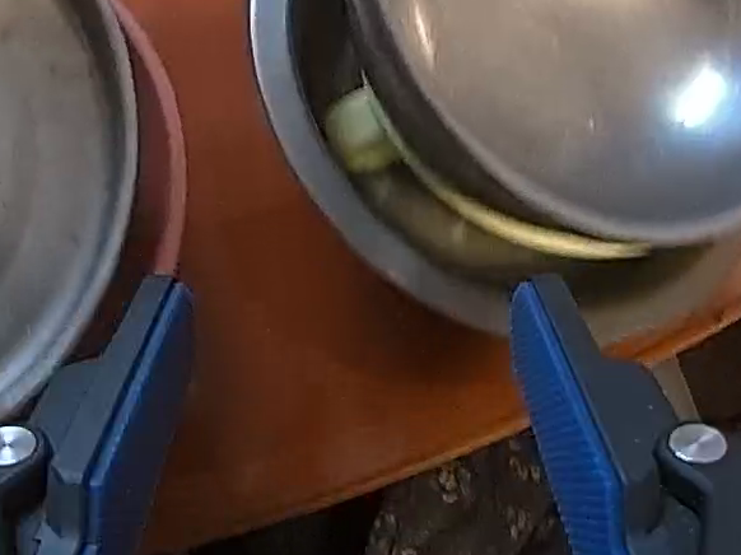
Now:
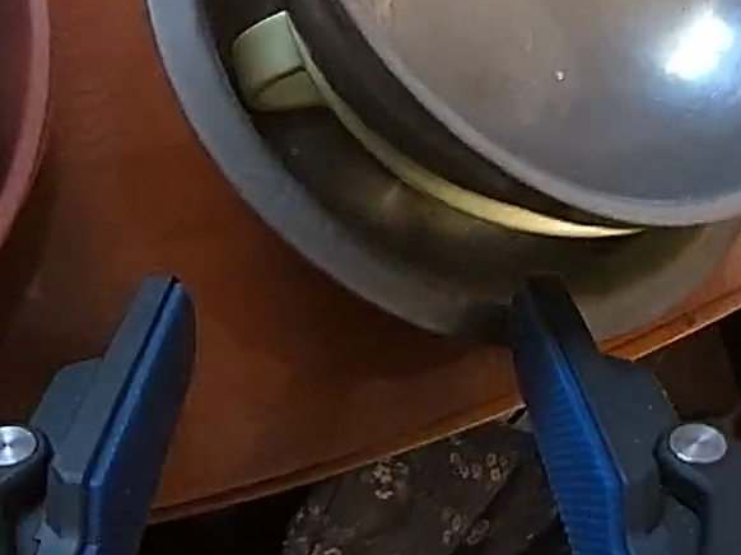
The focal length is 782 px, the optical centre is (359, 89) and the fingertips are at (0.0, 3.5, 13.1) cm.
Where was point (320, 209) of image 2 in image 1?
[406, 246]
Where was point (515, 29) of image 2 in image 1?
[551, 91]
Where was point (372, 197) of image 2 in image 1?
[444, 234]
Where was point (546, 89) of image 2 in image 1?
[579, 138]
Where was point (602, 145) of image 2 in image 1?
[626, 180]
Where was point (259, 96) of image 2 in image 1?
[353, 160]
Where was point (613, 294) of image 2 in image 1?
[643, 301]
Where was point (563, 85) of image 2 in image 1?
[592, 133]
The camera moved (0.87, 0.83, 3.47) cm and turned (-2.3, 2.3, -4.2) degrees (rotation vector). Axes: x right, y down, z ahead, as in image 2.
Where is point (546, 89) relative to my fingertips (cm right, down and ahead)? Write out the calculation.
In image 1: (579, 138)
Lens distortion: too large to triangulate
Depth ≈ 12.1 cm
Right of the camera = (x - centre x) × depth / focal length = (546 - 359) × 12.1 / 782 = 2.9 cm
Down from the camera = (y - centre y) × depth / focal length = (89 - 89) × 12.1 / 782 = 0.0 cm
Offset = (right, down, depth) - fingertips = (2.9, 0.0, 12.1) - (0.0, 3.5, 13.1) = (2.9, -3.5, -1.0) cm
Between the fingers? no
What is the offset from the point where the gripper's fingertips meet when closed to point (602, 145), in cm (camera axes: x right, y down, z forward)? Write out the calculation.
In image 1: (626, 180)
Lens distortion: too large to triangulate
Depth ≈ 11.9 cm
Right of the camera = (x - centre x) × depth / focal length = (602 - 359) × 11.9 / 782 = 3.7 cm
Down from the camera = (y - centre y) × depth / focal length = (145 - 89) × 11.9 / 782 = 0.9 cm
Offset = (right, down, depth) - fingertips = (3.7, 0.9, 11.9) - (0.0, 3.5, 13.1) = (3.7, -2.6, -1.2) cm
Between the fingers? no
